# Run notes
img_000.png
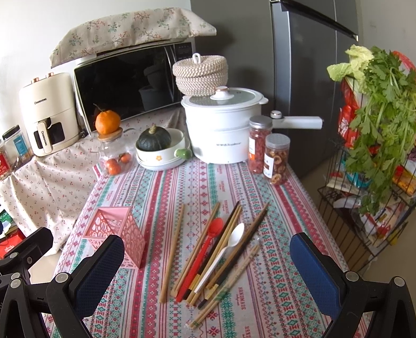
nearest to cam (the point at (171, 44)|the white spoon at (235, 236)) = the white spoon at (235, 236)
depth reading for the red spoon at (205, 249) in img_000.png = 34 centimeters
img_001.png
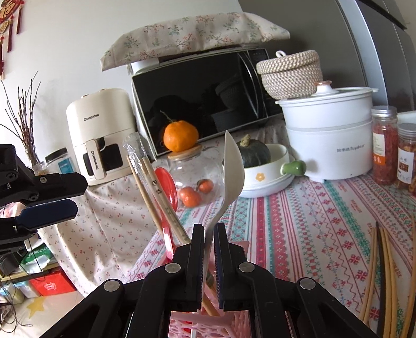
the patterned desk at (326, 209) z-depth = 29 centimeters
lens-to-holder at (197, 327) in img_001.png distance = 9 centimeters
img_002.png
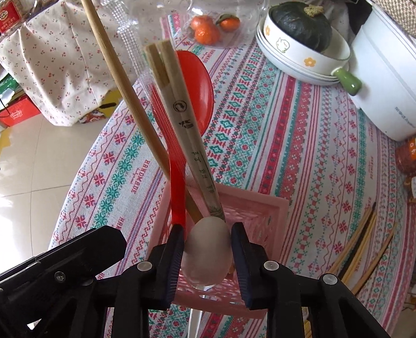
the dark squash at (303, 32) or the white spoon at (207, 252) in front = the white spoon
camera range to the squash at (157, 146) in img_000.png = 54 centimeters
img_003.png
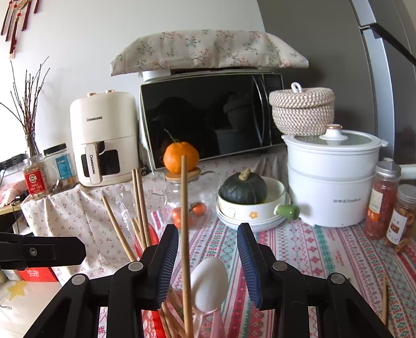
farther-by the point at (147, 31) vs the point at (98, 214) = 16 centimeters
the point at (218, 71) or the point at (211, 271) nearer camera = the point at (211, 271)
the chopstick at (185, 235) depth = 14 centimeters
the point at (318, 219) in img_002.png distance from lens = 21 centimeters
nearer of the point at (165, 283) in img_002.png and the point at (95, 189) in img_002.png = the point at (165, 283) in img_002.png
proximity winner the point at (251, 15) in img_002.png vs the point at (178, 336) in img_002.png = the point at (178, 336) in img_002.png
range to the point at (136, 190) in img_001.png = 59 centimeters
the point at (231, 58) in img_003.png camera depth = 51 centimeters
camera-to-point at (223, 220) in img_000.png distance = 40 centimeters
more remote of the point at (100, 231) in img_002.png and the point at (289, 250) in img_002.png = the point at (289, 250) in img_002.png
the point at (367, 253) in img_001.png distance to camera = 17 centimeters
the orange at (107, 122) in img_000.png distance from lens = 52 centimeters
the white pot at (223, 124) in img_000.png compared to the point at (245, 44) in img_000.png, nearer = the white pot at (223, 124) in img_000.png
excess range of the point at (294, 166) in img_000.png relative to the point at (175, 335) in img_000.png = 62 centimeters
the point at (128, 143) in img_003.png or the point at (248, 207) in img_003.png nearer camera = the point at (248, 207) in img_003.png
